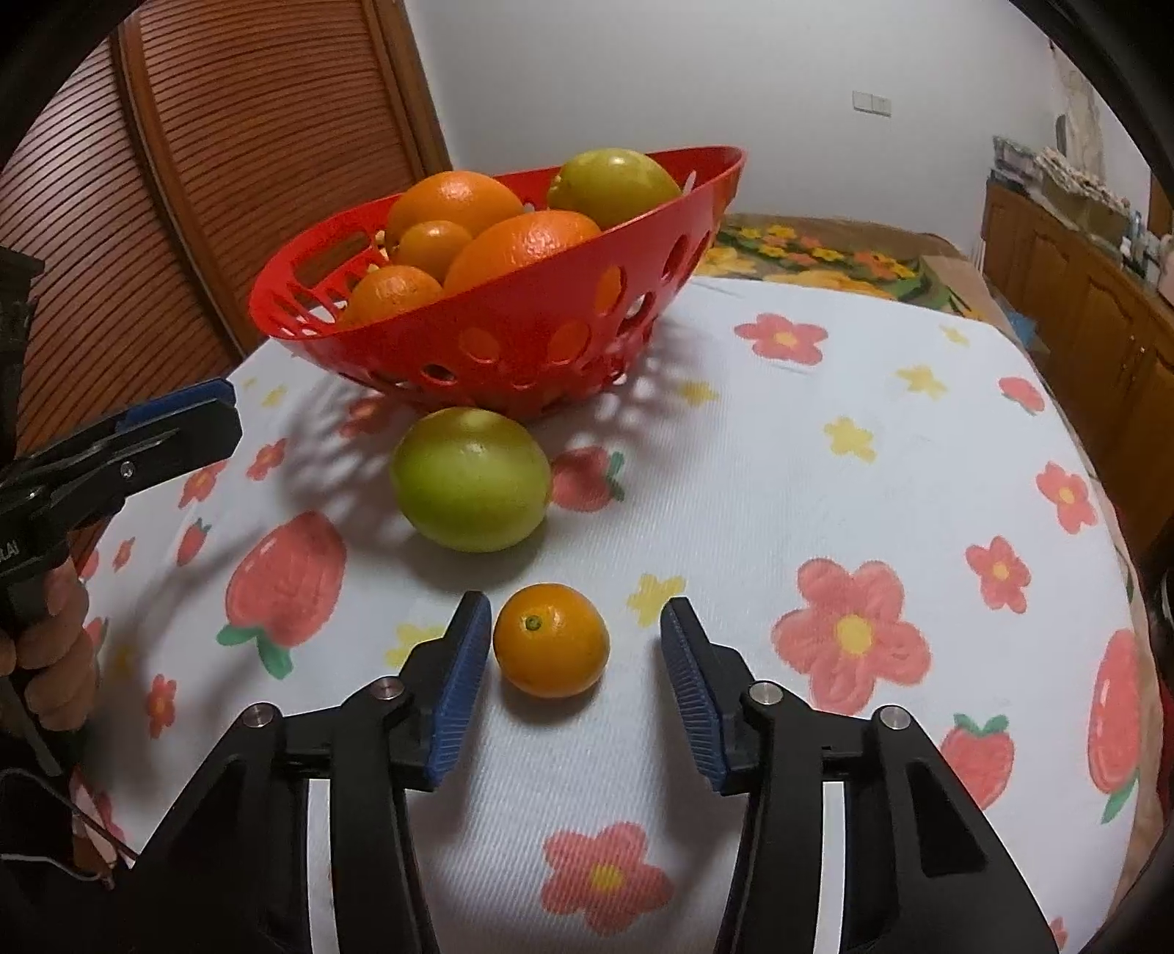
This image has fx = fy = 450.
<question>bigger irl: the green fruit located at (470, 475) or the tiny orange located at (552, 643)?</question>
<answer>green fruit</answer>
<question>The location of the tiny orange located at (552, 643): how do I move the green fruit located at (470, 475) there, using the camera's left/right, up/down and forward/back? Use centimeters.</question>
<answer>right: 2.5, down: 4.1 and back: 2.8</answer>
<question>Which direction on screen, down or up, brings the red basket located at (523, 343) to the tiny orange located at (552, 643)?</question>
<answer>down</answer>
